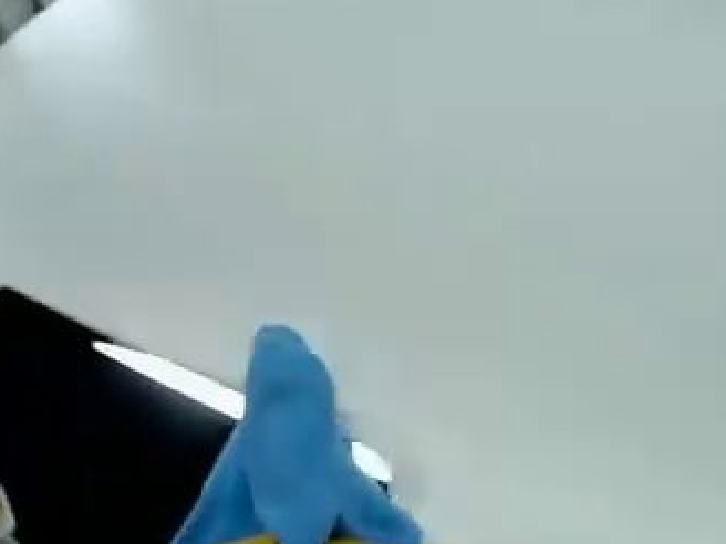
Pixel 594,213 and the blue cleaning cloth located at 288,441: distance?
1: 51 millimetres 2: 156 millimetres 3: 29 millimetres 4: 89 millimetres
2
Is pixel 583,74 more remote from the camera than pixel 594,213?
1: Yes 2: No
1
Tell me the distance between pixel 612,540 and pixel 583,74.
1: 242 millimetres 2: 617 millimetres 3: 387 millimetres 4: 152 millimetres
1
